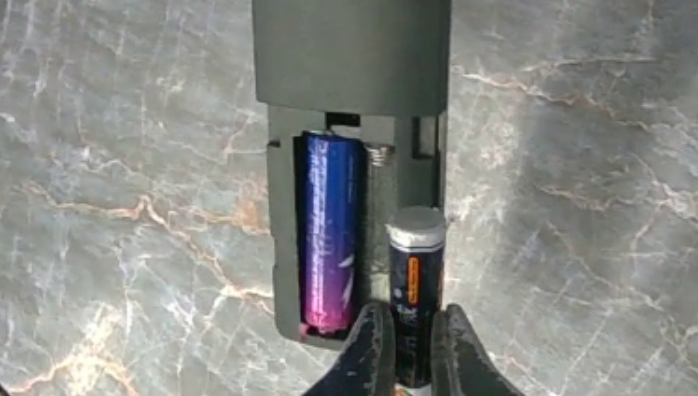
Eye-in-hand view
- the purple battery seen at x=329, y=234 depth (from camera): 166 millimetres
- the spot at pixel x=372, y=161 z-depth: 163 millimetres
- the remote seen at x=349, y=38/the spot at pixel x=69, y=264 farther from lens: the spot at pixel x=69, y=264
- the spot at pixel x=454, y=292 depth (from camera): 244 millimetres
- farthest of the spot at pixel x=514, y=116 and the spot at pixel x=107, y=84: the spot at pixel x=107, y=84
- farther one between the spot at pixel x=308, y=247 and the spot at pixel x=536, y=79: the spot at pixel x=536, y=79
- the remote seen at x=349, y=38 / the purple battery seen at x=329, y=234 distance: 40 millimetres
